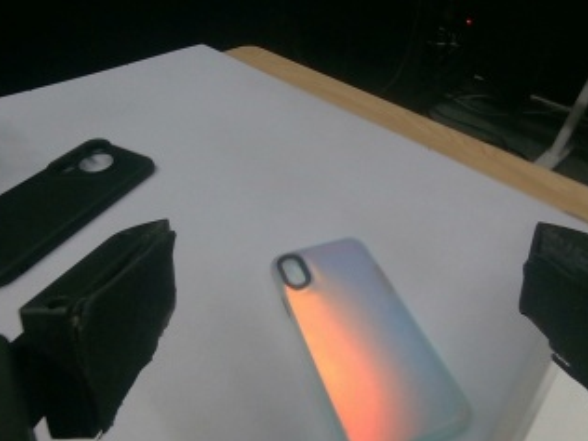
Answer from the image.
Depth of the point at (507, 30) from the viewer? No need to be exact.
~163 centimetres.
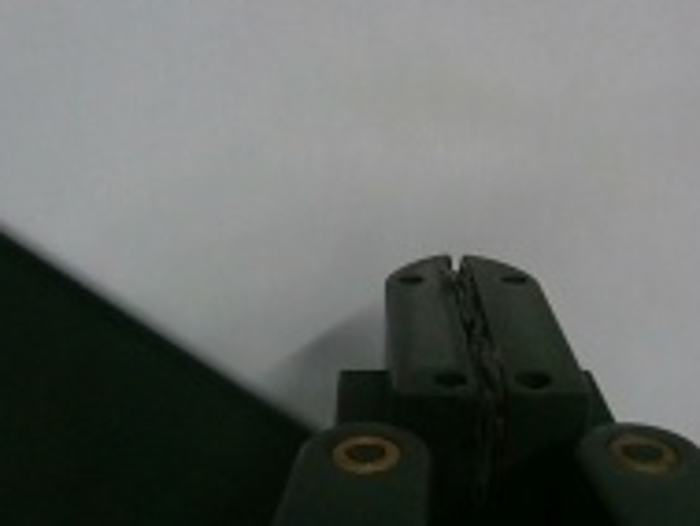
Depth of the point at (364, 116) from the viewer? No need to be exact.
~14 centimetres.
